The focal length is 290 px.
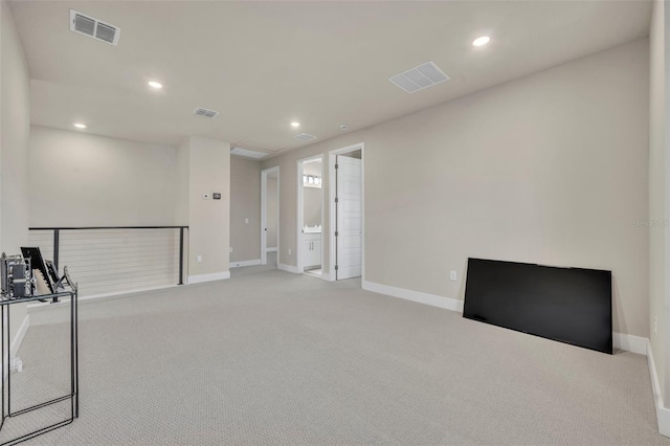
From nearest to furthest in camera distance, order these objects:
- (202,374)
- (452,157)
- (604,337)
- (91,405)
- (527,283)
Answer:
(91,405), (202,374), (604,337), (527,283), (452,157)

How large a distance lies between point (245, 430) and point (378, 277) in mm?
3423

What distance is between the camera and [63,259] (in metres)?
5.26

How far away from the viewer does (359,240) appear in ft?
20.2

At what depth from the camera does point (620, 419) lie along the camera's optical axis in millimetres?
1701

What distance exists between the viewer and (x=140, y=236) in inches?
236

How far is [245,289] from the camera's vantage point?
4.98m

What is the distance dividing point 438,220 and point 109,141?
6217mm

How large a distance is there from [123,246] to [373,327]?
5374 millimetres

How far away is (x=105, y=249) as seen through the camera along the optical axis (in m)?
5.59

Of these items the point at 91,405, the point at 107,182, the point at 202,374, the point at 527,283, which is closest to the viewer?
the point at 91,405

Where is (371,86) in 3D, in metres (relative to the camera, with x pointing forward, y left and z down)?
(3.44, -0.43, -1.62)

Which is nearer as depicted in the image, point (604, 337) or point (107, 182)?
point (604, 337)

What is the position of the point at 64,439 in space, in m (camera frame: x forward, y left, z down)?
(1.54, 1.43, 1.14)

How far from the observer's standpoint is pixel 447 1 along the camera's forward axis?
6.95ft

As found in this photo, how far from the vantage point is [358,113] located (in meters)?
4.32

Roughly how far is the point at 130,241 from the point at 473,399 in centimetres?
648

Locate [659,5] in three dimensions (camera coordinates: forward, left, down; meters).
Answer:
(1.87, -2.08, -1.40)

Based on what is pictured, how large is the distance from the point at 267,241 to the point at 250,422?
757 cm

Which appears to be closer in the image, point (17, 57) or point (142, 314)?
point (17, 57)

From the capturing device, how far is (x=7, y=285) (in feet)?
5.20

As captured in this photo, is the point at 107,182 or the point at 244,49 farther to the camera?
the point at 107,182

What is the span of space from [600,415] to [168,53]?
170 inches
